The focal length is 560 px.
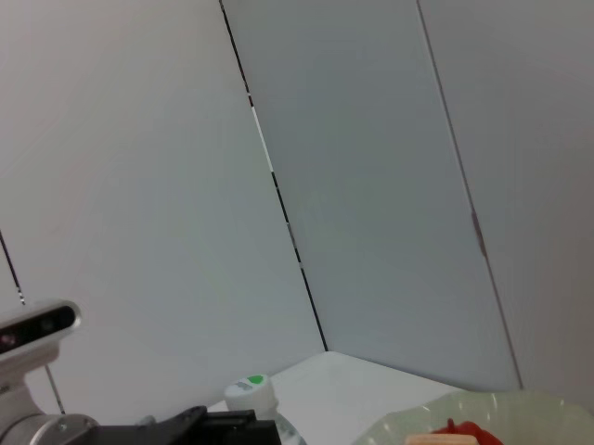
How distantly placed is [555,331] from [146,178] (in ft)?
1.963

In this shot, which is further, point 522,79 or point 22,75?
point 22,75

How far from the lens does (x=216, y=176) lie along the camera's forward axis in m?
0.898

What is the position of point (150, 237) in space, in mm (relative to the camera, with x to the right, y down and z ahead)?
(-232, 21, 856)

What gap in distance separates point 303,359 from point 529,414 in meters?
0.501

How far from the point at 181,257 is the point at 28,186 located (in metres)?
0.235

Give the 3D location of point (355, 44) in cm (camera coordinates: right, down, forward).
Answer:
(6.1, -21.0, 66.2)

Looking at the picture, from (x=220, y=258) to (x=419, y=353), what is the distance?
1.137 feet

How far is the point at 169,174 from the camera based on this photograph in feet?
2.852

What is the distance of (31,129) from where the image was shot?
2.614 feet

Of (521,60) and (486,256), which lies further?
(486,256)

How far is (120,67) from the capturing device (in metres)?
0.846

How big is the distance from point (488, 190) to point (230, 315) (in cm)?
49.2

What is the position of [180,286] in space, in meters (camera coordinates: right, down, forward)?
(-0.190, 0.098, 0.873)

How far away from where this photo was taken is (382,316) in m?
0.785

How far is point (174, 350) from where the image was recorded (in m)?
0.868

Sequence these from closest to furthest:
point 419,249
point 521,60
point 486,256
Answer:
1. point 521,60
2. point 486,256
3. point 419,249

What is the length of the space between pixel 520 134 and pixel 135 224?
568 millimetres

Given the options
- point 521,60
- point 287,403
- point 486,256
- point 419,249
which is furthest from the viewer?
point 287,403

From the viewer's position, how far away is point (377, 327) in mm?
806

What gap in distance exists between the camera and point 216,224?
0.897 metres

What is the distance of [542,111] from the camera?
0.482 meters

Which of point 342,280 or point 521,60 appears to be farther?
point 342,280
